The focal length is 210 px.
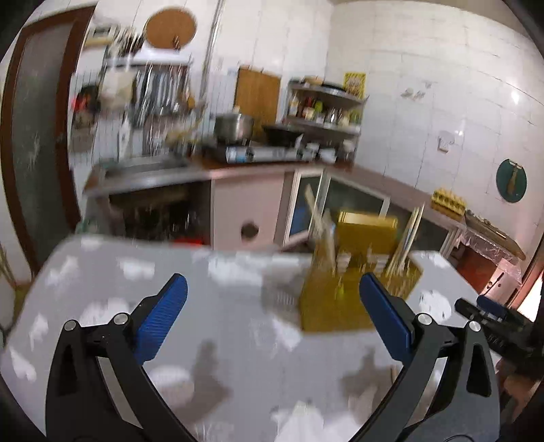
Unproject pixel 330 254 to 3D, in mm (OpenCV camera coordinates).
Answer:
(73, 46, 250)

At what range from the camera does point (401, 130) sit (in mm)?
1481

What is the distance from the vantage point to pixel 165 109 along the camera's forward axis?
41.94 inches

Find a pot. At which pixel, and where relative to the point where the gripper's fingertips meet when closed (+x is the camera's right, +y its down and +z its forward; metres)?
(233, 125), offset (-0.224, -0.565, 1.000)

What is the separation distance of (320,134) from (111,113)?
1886 mm

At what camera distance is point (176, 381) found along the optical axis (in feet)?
0.569

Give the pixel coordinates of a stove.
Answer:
(258, 152)

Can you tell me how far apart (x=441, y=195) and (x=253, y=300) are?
4.955 ft

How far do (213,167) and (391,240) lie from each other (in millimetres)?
936

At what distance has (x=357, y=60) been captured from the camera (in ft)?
5.106

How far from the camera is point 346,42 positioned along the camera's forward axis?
1.558m

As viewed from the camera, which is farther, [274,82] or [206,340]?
[274,82]

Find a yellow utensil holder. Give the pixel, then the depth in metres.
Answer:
(354,282), 0.228 metres

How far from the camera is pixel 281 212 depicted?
1480mm

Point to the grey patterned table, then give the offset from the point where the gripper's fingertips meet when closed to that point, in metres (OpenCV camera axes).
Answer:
(221, 340), offset (-0.068, 0.133, 0.114)

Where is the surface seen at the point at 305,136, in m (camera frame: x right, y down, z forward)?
(0.346, -0.826, 2.049)

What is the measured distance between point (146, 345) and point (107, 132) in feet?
4.679

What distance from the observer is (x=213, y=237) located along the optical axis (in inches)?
45.55

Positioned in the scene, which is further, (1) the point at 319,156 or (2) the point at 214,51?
(1) the point at 319,156

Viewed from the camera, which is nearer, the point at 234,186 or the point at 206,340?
the point at 206,340

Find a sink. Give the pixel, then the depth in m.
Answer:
(143, 166), 0.932 m

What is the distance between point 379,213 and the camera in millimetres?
1283
